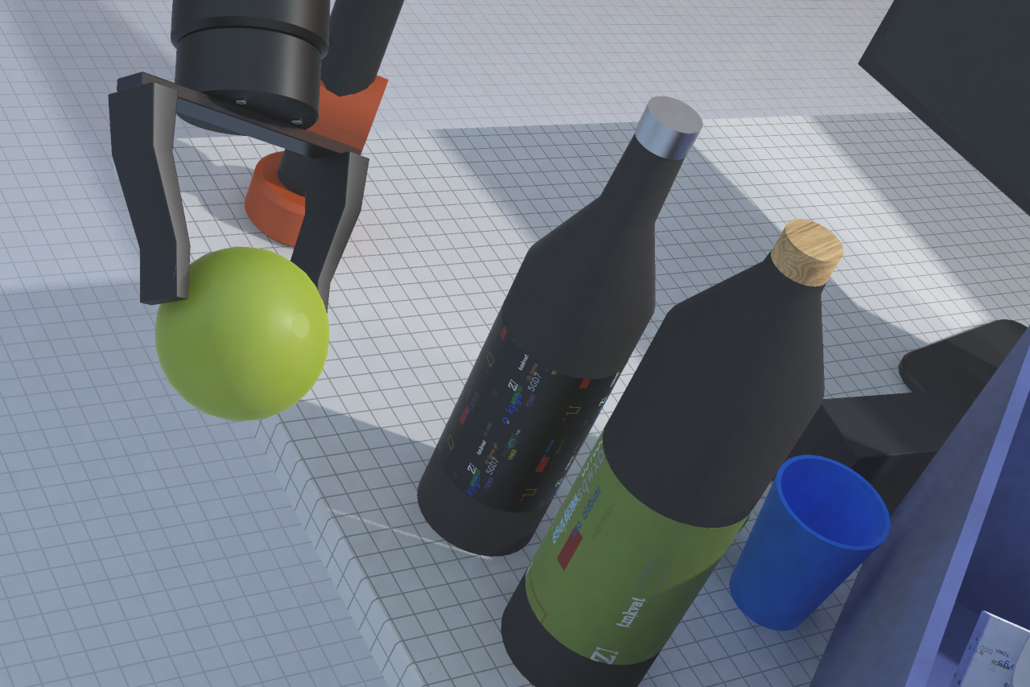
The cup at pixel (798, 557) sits 41.2 in from the camera.
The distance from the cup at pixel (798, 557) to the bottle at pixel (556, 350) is 8.3 in.
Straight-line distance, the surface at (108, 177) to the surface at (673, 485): 57.3 in.
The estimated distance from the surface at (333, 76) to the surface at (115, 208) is 42.9 in.
